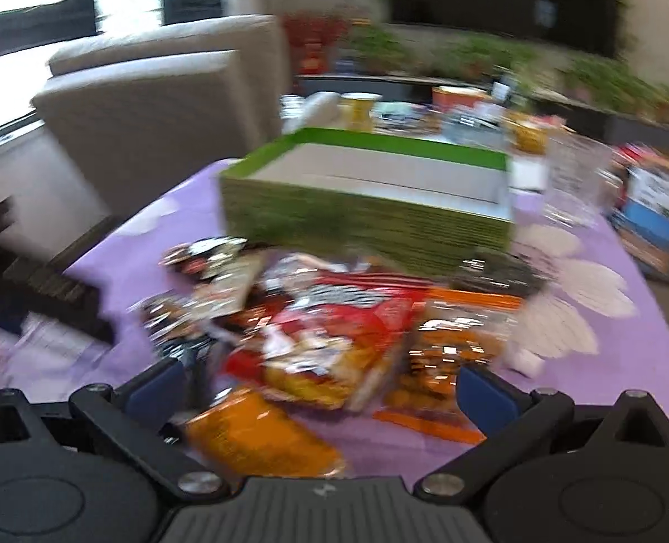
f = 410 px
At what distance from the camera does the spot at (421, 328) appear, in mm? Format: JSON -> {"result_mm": 218}
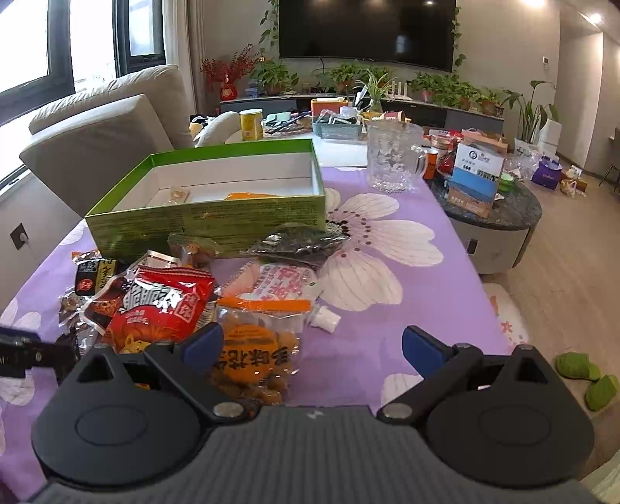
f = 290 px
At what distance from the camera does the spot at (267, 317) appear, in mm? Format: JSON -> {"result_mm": 190}
